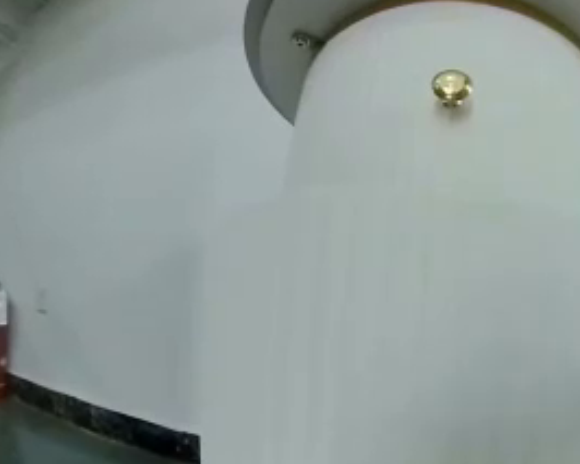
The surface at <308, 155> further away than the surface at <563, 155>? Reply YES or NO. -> YES
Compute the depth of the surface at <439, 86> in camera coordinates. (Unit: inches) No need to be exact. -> I'd estimate 8 inches.
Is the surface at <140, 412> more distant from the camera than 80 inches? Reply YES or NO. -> NO
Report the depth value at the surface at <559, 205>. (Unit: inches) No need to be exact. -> Roughly 7 inches.
